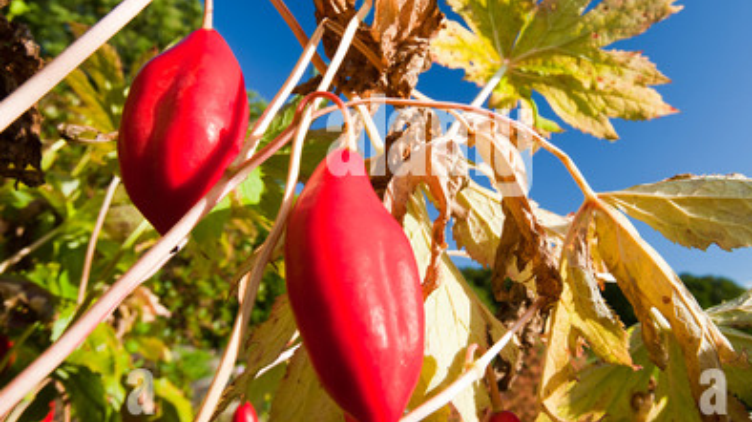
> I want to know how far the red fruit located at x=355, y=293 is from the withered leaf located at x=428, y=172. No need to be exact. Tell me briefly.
My estimate is 5 centimetres.
